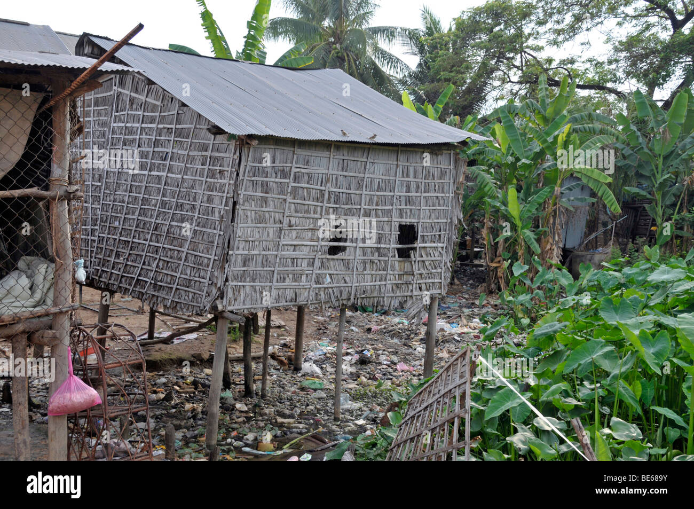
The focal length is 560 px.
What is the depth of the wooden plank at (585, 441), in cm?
310.0
